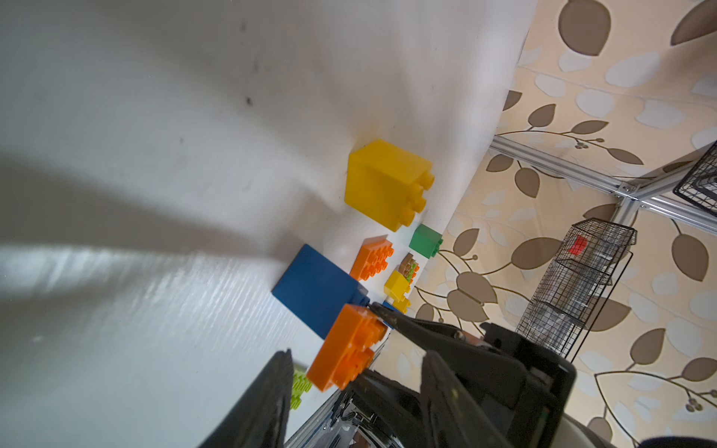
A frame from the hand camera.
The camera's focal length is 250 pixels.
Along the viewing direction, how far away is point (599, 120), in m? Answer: about 0.575 m
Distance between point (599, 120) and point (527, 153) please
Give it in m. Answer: about 0.235 m
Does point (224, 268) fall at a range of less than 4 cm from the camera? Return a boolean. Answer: false
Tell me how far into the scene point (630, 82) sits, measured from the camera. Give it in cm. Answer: about 46.2 cm
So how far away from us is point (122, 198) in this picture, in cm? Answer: about 6.1 cm
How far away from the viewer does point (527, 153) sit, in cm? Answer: about 80.9 cm
